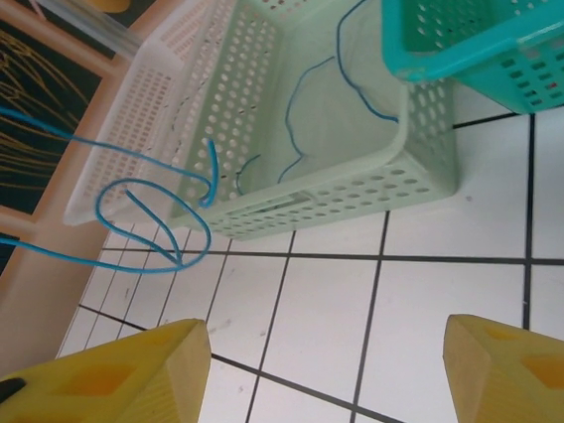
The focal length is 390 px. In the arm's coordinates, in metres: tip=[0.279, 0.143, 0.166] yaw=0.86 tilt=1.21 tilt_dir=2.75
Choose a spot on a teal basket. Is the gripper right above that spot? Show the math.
Teal basket: at (532, 27)
Where the gripper would land: (536, 405)
Offset right in the picture ≈ 0.069 m
Offset up in the picture ≈ 0.112 m
Picture right, in the arm's axes = (cos(yaw), sin(yaw)) = (cos(0.86), sin(0.86)) = (0.652, 0.758)
Picture up, in the arm's axes = (-sin(yaw), cos(yaw)) = (-0.758, 0.652)
Move = offset right × picture right + offset up × picture up = 0.069 × (0.652, 0.758) + 0.112 × (-0.758, 0.652) = (-0.040, 0.125) m
Target = tip + move = (0.279, 0.143) + (-0.040, 0.125) = (0.239, 0.268) m
Length of the move = √((-0.040)² + 0.125²) = 0.131 m
Lined up (within 0.02 m)? 0.131 ≥ 0.02, so no
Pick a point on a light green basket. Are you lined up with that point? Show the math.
Light green basket: at (371, 164)
Where the gripper would land: (536, 405)
Offset right in the picture ≈ -0.023 m
Offset up in the picture ≈ 0.110 m
Picture right, in the arm's axes = (cos(yaw), sin(yaw)) = (cos(0.86), sin(0.86)) = (0.652, 0.758)
Picture up, in the arm's axes = (-sin(yaw), cos(yaw)) = (-0.758, 0.652)
Move = offset right × picture right + offset up × picture up = -0.023 × (0.652, 0.758) + 0.110 × (-0.758, 0.652) = (-0.098, 0.054) m
Target = tip + move = (0.279, 0.143) + (-0.098, 0.054) = (0.181, 0.197) m
Length of the move = √((-0.098)² + 0.054²) = 0.112 m
Lined up (within 0.02 m)? 0.112 ≥ 0.02, so no
